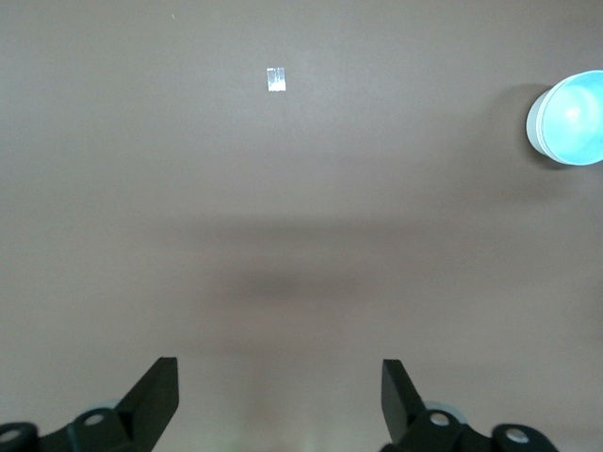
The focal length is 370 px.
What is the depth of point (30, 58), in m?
0.505
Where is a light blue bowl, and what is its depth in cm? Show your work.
Position in the image: (563, 126)
Endpoints: (564, 79), (564, 163)
Apparent span = 163 - 79 = 84 px
Physical span: about 11.2 cm
Depth = focal length * physical span / apparent span = 370 * 11.2 / 84 = 49.3 cm
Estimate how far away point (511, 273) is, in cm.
58.1
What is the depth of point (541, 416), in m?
0.643
